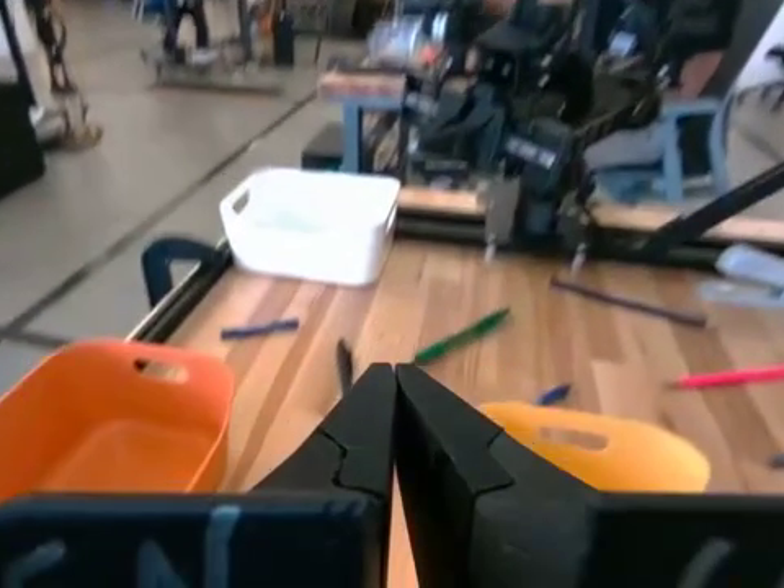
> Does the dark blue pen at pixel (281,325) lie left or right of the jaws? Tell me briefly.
From what I can see, left.
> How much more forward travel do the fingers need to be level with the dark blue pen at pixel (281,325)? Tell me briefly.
Around 40.7 centimeters forward.
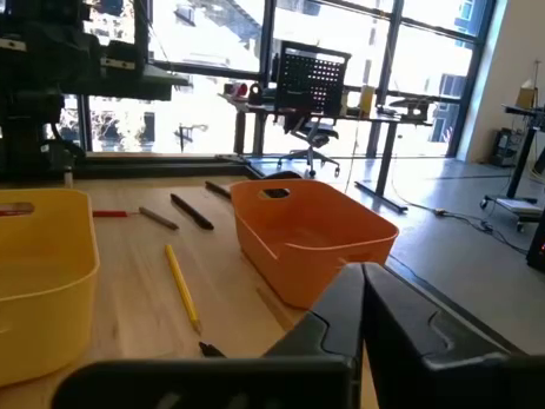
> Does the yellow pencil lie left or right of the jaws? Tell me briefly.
From what I can see, left.
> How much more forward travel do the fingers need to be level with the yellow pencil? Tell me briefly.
Around 31.9 centimeters forward.
